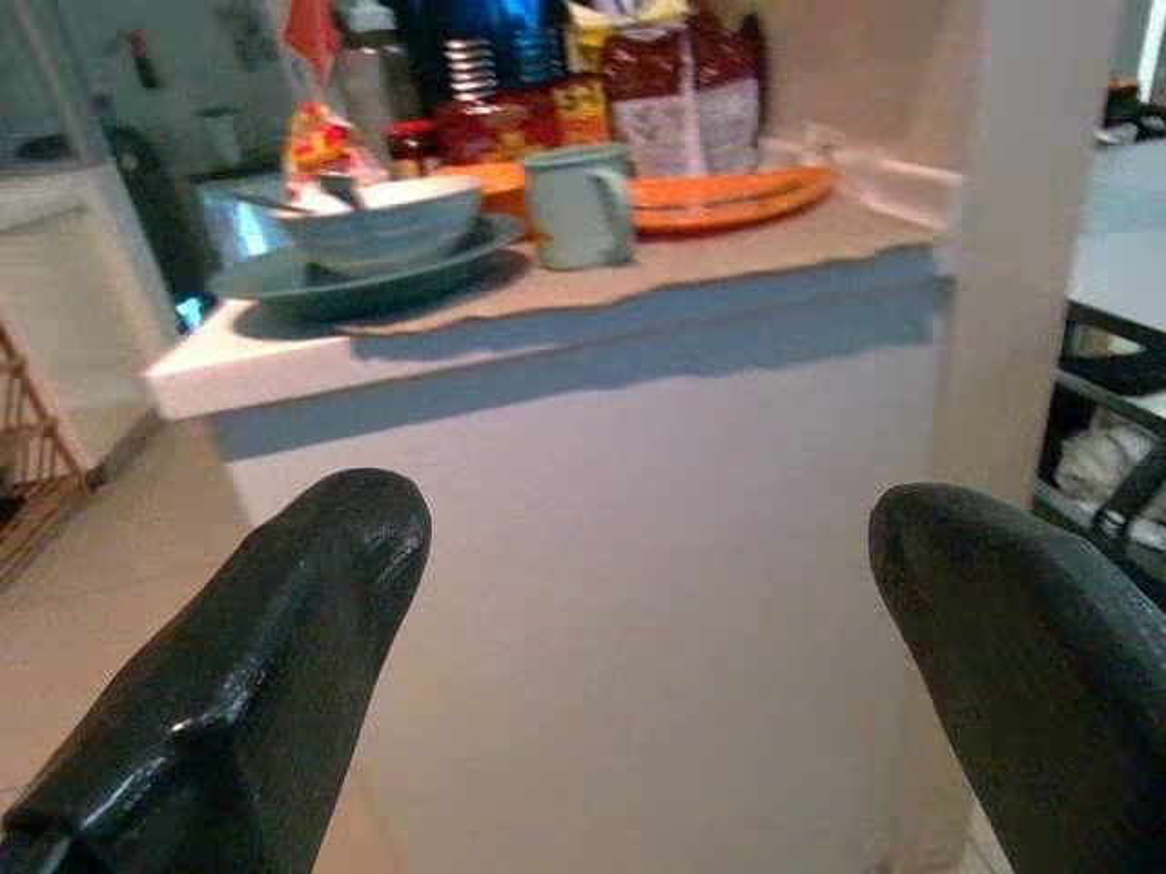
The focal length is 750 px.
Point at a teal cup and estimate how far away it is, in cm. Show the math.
Position in the image: (578, 206)
Edge pixels: (528, 212), (630, 202)
Size in the image = sqrt((630 - 528)**2 + (212 - 202)**2) = 102 px
Real size ~ 7.5 cm
Depth = focal length * real size / size in the image = 750 * 7.5 / 102 = 55.1 cm
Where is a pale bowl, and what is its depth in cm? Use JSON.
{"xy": [387, 217], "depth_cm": 51.1}
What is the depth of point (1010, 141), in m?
0.528
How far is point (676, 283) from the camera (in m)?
0.507
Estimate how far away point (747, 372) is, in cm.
58.3
